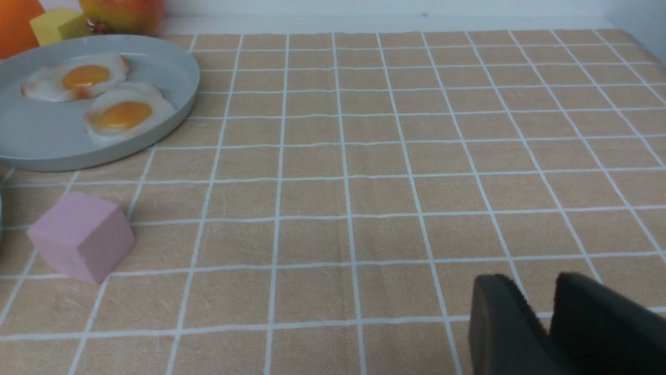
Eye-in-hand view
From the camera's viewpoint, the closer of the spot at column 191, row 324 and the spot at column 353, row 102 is the spot at column 191, row 324.
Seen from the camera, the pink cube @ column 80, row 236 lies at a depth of 25.2 centimetres.
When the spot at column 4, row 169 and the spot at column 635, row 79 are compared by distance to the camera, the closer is the spot at column 4, row 169.
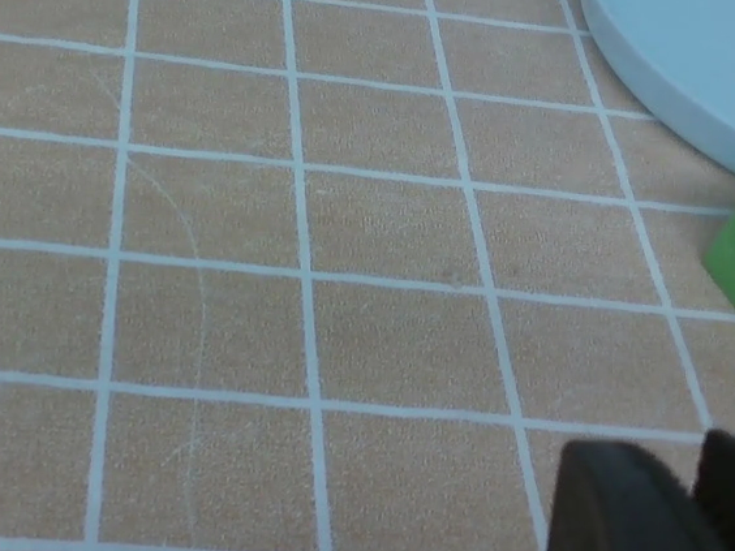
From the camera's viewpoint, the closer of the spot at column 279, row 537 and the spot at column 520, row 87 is the spot at column 279, row 537.
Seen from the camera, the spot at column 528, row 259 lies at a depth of 31.4 centimetres.
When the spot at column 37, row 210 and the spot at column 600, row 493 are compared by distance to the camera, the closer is the spot at column 600, row 493.
